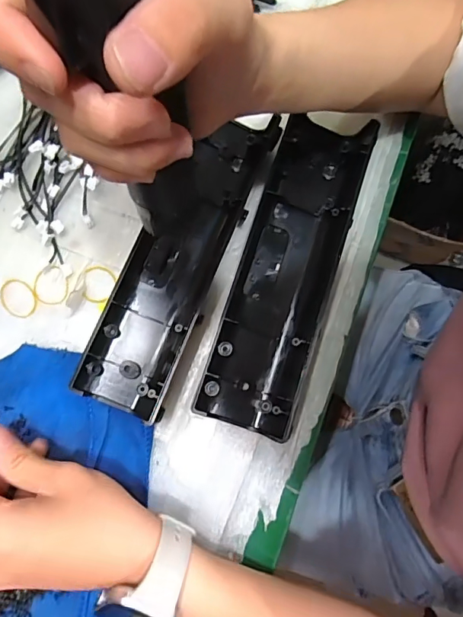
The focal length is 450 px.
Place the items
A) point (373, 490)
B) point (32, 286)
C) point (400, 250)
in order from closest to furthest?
1. point (32, 286)
2. point (373, 490)
3. point (400, 250)

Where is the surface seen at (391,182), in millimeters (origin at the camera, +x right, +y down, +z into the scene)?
(133, -105, 370)

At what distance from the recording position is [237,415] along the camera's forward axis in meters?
0.34

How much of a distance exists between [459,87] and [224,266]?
205 mm

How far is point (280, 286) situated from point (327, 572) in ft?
1.29

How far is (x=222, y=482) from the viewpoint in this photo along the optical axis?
0.32 metres

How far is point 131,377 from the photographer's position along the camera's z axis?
1.084 feet

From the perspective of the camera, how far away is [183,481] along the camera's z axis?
12.59 inches

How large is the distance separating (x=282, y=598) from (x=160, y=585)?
0.297 ft

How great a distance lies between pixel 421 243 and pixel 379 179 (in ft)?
2.26

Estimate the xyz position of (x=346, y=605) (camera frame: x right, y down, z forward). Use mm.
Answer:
(78, 201, 302)

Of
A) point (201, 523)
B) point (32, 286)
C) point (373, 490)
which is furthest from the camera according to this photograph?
point (373, 490)

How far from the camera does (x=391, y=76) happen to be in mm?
277

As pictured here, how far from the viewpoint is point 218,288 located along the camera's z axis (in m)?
0.34

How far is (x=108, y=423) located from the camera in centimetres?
32.5

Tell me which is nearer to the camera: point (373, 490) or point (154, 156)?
point (154, 156)

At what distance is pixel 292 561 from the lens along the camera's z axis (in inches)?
21.48

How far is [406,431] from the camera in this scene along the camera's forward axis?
424 millimetres

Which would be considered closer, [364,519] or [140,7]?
[140,7]

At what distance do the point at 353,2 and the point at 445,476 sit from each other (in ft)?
1.09

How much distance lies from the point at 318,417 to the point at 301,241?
5.39 inches

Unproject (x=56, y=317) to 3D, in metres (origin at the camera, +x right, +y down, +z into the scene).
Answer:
(-0.136, 0.007, 0.348)
